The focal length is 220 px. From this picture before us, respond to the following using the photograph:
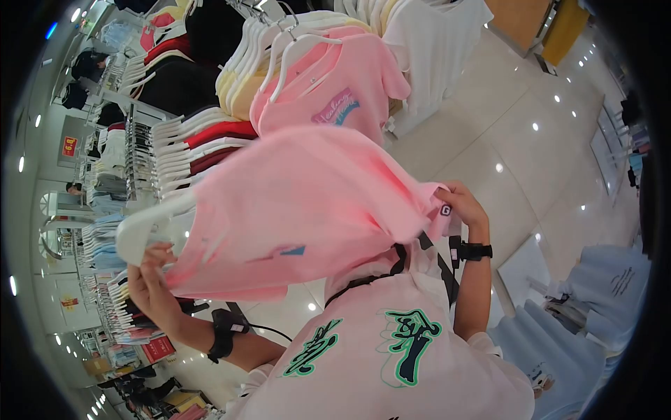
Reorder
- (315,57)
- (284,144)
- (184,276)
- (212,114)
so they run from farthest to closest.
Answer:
(212,114) → (315,57) → (184,276) → (284,144)

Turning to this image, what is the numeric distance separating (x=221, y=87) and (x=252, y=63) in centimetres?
13.3

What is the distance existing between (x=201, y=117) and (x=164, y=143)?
0.133 m

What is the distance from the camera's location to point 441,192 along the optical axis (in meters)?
0.376

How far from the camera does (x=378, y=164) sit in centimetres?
26.0

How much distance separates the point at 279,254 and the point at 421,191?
0.304 meters

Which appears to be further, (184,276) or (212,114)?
(212,114)

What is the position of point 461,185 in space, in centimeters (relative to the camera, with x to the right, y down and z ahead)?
(26.2, -4.1, 36.8)

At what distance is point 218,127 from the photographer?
485 mm

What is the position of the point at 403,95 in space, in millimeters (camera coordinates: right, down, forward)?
(241, -363, 608)

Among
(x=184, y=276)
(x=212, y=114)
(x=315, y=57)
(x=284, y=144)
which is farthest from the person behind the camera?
(x=212, y=114)

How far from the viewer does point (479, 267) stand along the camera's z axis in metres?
0.336

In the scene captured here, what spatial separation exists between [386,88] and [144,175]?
2.452ft

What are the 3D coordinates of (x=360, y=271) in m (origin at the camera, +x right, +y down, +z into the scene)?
(0.068, 0.141, 0.451)

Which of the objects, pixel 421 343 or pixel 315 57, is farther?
pixel 315 57

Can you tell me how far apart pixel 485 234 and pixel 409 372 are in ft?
1.005

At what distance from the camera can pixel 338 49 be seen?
36.8 centimetres

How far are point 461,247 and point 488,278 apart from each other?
9.2cm

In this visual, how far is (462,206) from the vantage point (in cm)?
34.9

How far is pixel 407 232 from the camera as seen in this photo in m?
0.342

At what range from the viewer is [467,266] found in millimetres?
364

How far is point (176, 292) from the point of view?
29.8cm
